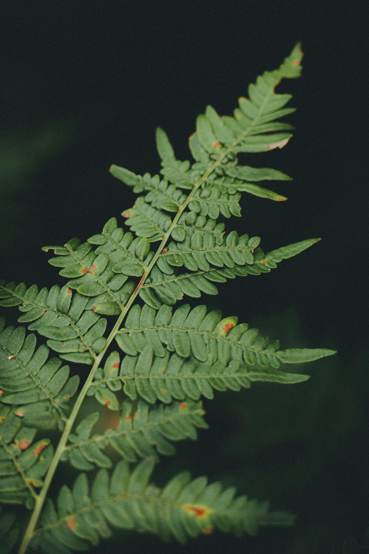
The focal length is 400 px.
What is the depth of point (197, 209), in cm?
18.1
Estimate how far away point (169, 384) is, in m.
0.148
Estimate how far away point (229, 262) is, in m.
0.169
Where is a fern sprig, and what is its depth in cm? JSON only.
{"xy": [146, 509], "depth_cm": 12.4}
